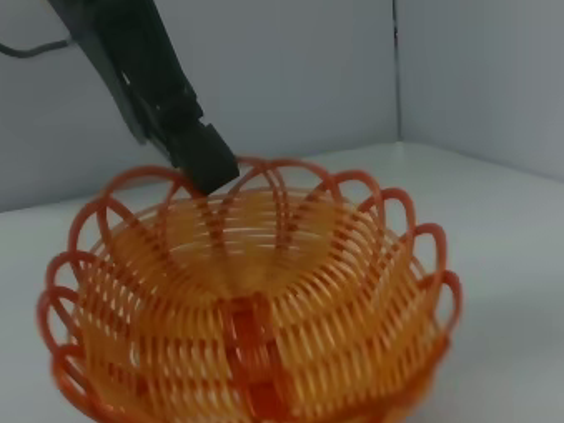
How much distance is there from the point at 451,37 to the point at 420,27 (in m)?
0.048

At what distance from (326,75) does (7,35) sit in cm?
28.6

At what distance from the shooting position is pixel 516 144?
0.814 m

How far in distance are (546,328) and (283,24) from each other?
48.3 centimetres

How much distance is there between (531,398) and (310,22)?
0.555 m

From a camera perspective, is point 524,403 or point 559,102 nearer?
point 524,403

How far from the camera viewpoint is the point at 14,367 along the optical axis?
507 mm

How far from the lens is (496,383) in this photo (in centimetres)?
44.4

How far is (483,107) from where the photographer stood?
2.777 ft

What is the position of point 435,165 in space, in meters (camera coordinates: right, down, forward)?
(0.129, -0.038, 0.857)

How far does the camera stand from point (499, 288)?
559 millimetres

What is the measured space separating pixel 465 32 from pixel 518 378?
0.467 metres

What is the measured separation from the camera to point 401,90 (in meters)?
0.958

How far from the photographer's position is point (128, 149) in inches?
34.43

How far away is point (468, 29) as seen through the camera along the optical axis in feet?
2.787

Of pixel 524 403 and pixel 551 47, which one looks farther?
pixel 551 47

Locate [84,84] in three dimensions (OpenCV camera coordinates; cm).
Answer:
(-16.5, -10.6, 84.8)

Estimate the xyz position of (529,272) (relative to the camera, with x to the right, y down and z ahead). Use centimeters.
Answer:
(14.2, 3.5, 58.2)

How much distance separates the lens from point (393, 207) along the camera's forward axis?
73.5 centimetres

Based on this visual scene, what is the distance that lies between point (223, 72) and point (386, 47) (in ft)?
0.531

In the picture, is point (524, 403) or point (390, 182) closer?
point (524, 403)
